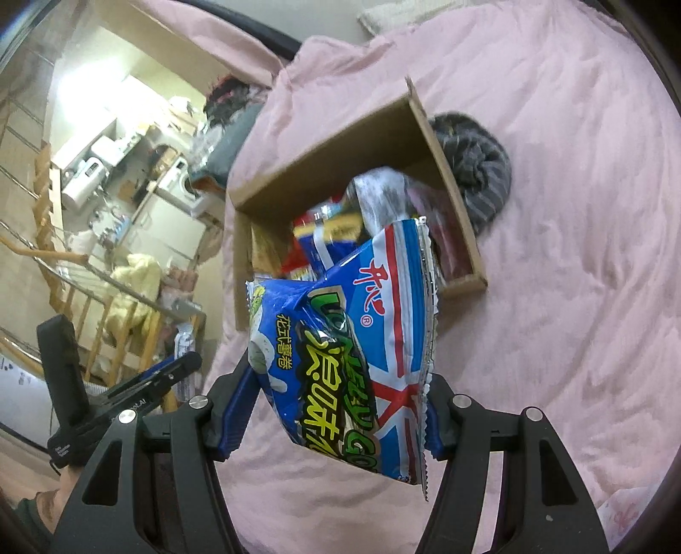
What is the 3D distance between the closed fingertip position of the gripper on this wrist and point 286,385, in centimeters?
4.2

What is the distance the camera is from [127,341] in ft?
5.113

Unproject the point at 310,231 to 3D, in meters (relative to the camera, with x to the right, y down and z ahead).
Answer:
(-0.020, -0.051, 0.260)

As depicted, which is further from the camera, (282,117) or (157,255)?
(157,255)

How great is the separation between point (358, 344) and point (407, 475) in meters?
0.058

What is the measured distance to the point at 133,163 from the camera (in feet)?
7.408

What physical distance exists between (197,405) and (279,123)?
0.747 m

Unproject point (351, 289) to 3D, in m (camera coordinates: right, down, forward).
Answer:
(0.007, 0.002, 0.083)

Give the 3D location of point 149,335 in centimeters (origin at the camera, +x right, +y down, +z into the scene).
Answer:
(-122.3, 35.6, 145.0)

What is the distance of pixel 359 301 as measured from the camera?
0.082m

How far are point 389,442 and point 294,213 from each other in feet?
1.183

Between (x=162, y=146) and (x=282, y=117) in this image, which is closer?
(x=282, y=117)

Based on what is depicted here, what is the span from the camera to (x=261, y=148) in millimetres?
594

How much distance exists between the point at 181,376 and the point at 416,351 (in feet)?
0.673

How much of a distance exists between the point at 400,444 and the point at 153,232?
275.2 cm

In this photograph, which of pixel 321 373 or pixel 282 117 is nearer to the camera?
pixel 321 373

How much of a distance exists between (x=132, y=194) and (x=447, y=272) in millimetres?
3296

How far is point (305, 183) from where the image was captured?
1.059ft

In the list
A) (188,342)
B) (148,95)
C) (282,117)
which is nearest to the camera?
(188,342)

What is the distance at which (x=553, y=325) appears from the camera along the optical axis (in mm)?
168

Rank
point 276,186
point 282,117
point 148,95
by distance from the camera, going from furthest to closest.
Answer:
1. point 148,95
2. point 282,117
3. point 276,186

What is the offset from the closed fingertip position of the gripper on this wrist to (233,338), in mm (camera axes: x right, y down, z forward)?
(-188, 71, 346)

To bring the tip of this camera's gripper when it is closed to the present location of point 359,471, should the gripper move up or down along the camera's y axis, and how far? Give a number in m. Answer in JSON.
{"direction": "down", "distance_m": 0.153}

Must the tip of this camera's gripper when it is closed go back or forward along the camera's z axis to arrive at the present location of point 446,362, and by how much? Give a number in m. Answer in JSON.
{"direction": "forward", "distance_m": 0.094}

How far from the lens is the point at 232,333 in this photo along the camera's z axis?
1.575 ft

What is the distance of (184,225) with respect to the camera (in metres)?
2.441

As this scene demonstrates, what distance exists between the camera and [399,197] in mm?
244
